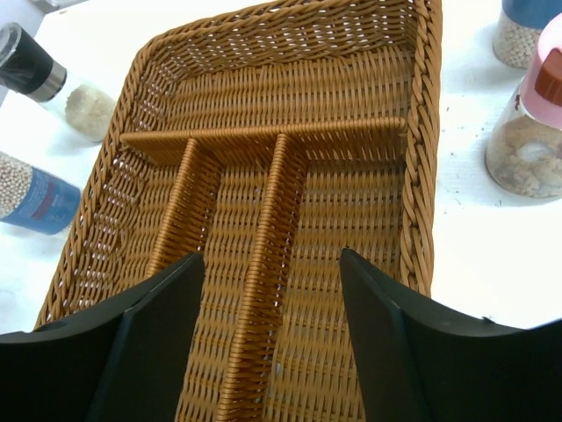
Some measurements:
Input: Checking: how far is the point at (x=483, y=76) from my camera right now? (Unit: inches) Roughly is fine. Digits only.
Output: 11
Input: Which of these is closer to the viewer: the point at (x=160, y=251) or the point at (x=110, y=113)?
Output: point at (x=160, y=251)
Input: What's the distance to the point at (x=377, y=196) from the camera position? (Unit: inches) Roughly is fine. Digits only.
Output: 10
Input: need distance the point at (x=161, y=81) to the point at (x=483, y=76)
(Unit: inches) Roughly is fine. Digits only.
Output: 12
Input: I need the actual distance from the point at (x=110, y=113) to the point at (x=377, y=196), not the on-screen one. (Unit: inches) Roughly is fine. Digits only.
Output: 13
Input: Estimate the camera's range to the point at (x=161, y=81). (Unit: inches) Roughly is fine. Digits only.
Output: 15
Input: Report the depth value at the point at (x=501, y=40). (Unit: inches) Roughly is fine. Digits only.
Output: 10
